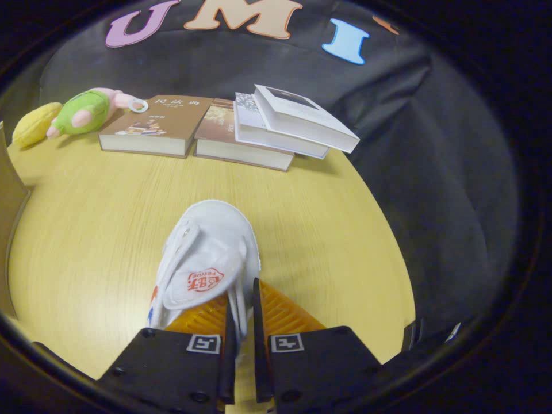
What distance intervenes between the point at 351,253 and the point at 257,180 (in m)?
0.205

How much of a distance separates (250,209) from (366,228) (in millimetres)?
232

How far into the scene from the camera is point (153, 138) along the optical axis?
23.3 cm

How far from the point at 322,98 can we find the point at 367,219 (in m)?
0.579

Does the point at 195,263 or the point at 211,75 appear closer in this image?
the point at 195,263

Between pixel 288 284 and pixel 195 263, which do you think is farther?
pixel 288 284

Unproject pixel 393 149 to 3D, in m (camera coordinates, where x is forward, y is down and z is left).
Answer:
(0.725, -0.306, -0.560)

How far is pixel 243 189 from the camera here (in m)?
0.279

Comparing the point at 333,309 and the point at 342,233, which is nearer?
the point at 333,309

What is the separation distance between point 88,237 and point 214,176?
20.6 centimetres

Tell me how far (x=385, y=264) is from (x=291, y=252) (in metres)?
0.206

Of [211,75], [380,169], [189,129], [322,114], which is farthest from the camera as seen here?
[380,169]

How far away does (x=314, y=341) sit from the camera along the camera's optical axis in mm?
62

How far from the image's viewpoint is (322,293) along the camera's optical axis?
207 mm

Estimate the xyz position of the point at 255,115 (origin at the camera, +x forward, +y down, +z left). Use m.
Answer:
(0.303, -0.189, 0.032)

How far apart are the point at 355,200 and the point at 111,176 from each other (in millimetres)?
456

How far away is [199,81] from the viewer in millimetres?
513

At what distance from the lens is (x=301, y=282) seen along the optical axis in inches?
8.14

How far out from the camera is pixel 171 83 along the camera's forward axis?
1.572 feet

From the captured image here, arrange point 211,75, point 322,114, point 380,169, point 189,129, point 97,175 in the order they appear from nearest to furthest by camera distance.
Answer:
point 97,175, point 189,129, point 322,114, point 211,75, point 380,169

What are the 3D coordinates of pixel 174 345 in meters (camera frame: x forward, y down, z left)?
(0.050, 0.069, 0.040)

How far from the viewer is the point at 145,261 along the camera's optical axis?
149mm

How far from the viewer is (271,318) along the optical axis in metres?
0.091
